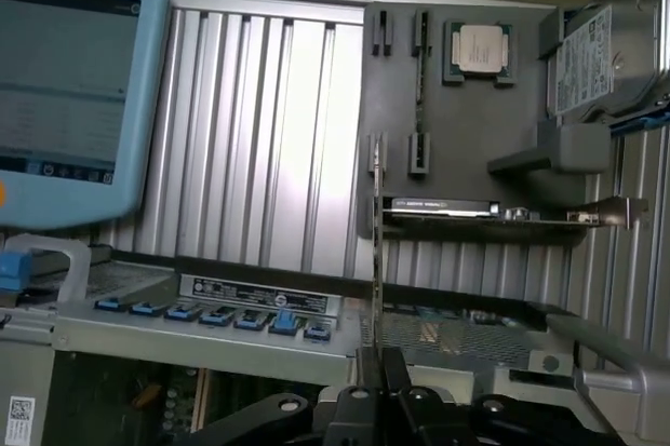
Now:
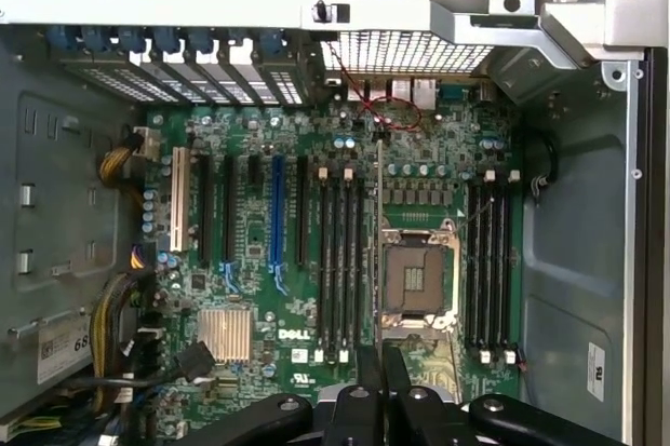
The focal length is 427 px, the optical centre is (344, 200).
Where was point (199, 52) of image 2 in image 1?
hidden
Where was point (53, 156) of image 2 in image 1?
[91, 418]
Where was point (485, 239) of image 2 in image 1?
out of view
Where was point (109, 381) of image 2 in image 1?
out of view
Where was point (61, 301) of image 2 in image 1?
out of view
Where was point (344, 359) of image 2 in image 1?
out of view
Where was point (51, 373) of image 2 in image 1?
out of view
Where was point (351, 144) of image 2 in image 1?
hidden
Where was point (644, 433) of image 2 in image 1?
out of view
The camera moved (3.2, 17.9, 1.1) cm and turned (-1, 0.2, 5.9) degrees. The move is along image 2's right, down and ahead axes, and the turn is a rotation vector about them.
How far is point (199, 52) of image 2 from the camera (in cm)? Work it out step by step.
Same point in image 1: hidden, so can't triangulate
Depth by eye ≈ 25.1 cm
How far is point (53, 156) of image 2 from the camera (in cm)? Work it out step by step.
Same point in image 1: (91, 418)
Lens distortion: small
Without the rotation = (91, 418) rotated by (1, -0.2, -5.9) degrees = (115, 434)
Parallax in y = 434 − 156 = 278 px
Pixels from centre = 434 − 200 = 234 px
Depth = (focal length × move down − pixels from centre × move ahead) ÷ parallax = (427 × 17.9 − 234 × 1.1) ÷ 278 = (7643.3 − 257.4) ÷ 278 = 7385.9 ÷ 278 = 26.6 cm
